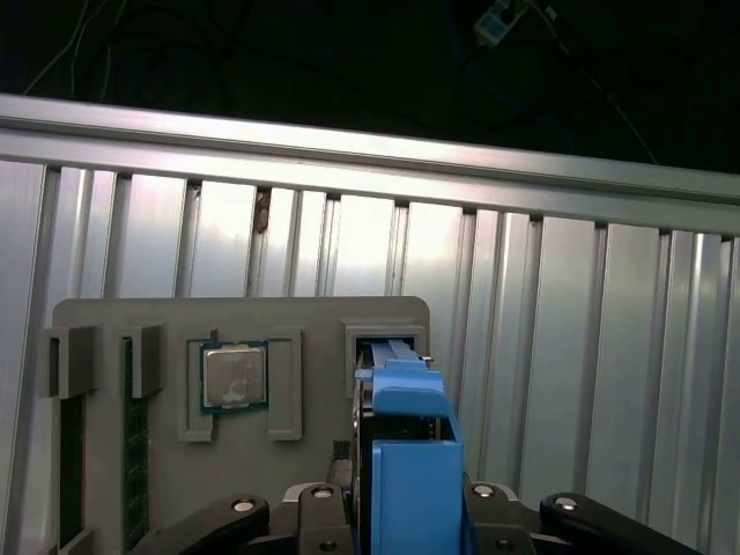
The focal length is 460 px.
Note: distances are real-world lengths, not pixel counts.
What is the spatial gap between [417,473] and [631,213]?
0.773ft

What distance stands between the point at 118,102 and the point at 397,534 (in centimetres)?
125.5

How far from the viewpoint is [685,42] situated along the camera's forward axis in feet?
3.69

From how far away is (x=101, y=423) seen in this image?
0.25 m

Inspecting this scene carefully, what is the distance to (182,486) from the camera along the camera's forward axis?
247mm

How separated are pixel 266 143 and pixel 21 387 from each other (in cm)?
19.4

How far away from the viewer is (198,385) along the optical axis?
0.24 m

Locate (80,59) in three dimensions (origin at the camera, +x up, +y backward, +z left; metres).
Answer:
(0.538, -1.086, 0.696)

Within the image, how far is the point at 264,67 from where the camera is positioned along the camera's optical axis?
1089 mm

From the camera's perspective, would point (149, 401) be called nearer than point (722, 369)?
Yes

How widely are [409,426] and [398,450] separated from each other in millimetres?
12

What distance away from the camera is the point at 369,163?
0.889 feet

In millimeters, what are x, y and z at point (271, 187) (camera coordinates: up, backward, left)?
(55, -264, 57)

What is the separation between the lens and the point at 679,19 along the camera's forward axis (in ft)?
3.69

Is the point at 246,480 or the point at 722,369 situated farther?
the point at 722,369

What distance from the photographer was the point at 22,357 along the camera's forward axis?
253mm

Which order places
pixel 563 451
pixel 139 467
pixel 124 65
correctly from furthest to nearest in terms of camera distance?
pixel 124 65 > pixel 563 451 > pixel 139 467

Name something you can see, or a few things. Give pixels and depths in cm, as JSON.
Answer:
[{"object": "disk", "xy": [411, 452], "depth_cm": 10.5}, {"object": "ribbed aluminium desk", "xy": [555, 348], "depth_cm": 26.8}, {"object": "square silver processor chip", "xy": [237, 375], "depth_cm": 24.3}, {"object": "grey plastic fixture plate", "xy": [302, 318], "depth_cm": 25.2}]
